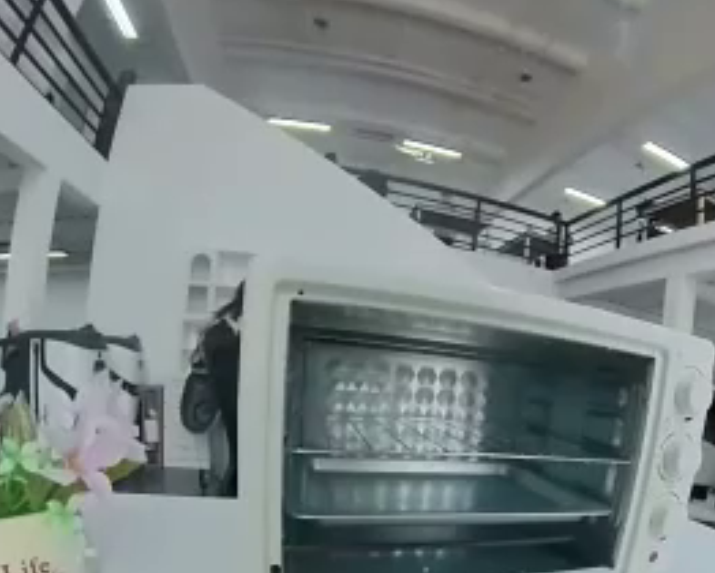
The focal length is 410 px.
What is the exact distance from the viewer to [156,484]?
9.402 ft

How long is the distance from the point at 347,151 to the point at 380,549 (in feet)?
31.88

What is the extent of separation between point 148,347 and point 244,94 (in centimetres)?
636.1

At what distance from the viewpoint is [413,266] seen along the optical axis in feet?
14.77

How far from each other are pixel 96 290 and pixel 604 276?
596.2 centimetres

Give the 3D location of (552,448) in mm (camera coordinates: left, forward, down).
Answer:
(-243, 446, 191)

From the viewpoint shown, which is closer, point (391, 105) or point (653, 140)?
point (653, 140)

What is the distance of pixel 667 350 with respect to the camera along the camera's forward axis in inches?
12.51

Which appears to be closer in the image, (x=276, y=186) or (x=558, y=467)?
(x=558, y=467)

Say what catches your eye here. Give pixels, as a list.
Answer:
- oven [476,443]

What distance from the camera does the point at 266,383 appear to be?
0.881 ft

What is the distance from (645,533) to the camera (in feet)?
0.93

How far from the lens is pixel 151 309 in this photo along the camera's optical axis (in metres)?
3.96

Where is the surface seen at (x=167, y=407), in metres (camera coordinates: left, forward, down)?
(1.806, 3.698, 1.023)

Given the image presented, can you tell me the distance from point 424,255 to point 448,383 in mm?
4091

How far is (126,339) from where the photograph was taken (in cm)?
363.7

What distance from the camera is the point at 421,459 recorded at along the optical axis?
0.51m

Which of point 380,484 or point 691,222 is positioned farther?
point 691,222
